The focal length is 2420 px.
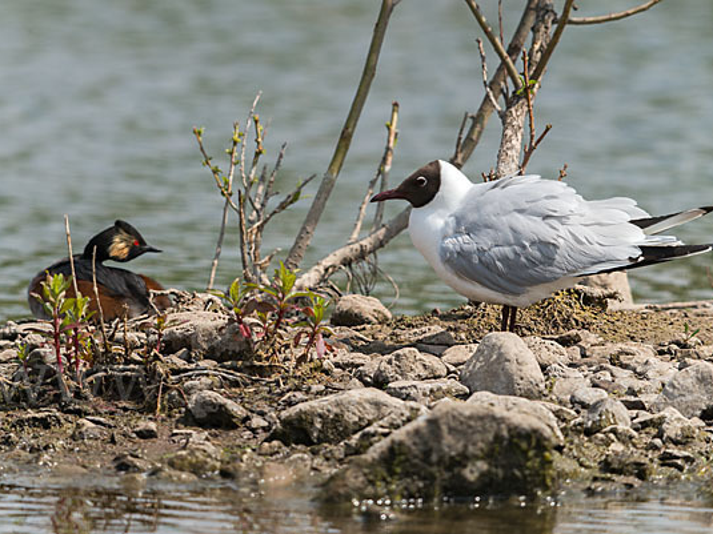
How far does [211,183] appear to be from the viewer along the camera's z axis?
2973 centimetres

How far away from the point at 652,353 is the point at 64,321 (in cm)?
377

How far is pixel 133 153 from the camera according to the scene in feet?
105

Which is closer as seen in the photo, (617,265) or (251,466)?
(251,466)

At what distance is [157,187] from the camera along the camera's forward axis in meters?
28.7

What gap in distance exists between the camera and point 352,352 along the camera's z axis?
1416 cm

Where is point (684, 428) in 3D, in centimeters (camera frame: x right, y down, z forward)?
(154, 76, 1138)

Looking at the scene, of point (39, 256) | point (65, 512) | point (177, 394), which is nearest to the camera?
point (65, 512)

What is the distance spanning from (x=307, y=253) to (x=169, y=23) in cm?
2751

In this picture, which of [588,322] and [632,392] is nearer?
[632,392]

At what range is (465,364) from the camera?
1240 centimetres

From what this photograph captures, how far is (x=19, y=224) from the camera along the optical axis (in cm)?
2526

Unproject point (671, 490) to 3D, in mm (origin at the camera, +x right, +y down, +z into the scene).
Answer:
(1373, 978, 10570)

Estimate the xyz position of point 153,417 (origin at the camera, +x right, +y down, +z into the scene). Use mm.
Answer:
(-998, 742, 11917)

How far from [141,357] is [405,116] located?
23869mm

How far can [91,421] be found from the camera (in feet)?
38.5

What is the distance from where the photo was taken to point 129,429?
457 inches

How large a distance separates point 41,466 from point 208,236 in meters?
13.8

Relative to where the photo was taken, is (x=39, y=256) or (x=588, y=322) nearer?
(x=588, y=322)

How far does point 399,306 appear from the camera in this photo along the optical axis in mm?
19783

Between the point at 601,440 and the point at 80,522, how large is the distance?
2824 mm

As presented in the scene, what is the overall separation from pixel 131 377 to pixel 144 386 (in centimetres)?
22

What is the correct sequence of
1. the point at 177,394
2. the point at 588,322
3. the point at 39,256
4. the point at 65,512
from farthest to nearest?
the point at 39,256 → the point at 588,322 → the point at 177,394 → the point at 65,512
